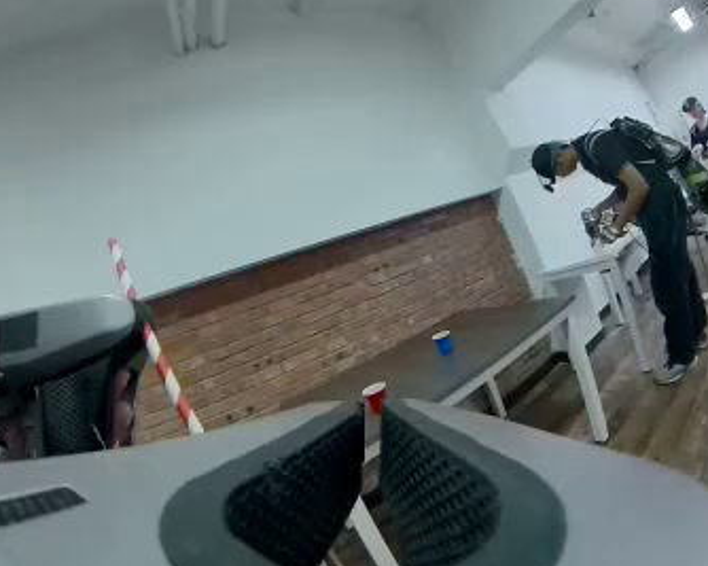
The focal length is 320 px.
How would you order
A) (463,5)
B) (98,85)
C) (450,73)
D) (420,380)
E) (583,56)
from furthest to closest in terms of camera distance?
(583,56), (450,73), (463,5), (98,85), (420,380)

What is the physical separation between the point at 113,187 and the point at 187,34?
1029 millimetres

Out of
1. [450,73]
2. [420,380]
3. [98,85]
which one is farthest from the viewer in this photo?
[450,73]

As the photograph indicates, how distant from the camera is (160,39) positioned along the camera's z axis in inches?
60.20

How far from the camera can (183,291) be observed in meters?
1.544

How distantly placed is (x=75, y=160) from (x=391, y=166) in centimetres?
181.0

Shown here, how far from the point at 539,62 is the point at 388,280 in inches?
127.87

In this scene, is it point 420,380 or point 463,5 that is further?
point 463,5

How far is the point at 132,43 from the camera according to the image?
1467 mm

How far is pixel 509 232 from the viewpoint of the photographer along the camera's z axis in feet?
7.514

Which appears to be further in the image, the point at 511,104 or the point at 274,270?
the point at 511,104

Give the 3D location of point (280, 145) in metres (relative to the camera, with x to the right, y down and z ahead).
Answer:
(-0.423, -0.773, 1.689)

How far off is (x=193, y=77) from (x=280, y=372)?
1770 millimetres

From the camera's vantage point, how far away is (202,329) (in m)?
1.552

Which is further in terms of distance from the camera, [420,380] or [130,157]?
[130,157]

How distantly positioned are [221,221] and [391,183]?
3.318ft

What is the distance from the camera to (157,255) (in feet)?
4.612

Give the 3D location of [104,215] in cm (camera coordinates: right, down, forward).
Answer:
(-123.0, -30.1, 133.9)

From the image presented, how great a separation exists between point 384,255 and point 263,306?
2.536 ft

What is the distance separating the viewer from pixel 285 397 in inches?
64.27

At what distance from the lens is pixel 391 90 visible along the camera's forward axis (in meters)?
2.017

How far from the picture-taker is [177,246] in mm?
1441

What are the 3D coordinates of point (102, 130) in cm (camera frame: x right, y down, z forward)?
(-137.6, -78.2, 136.8)
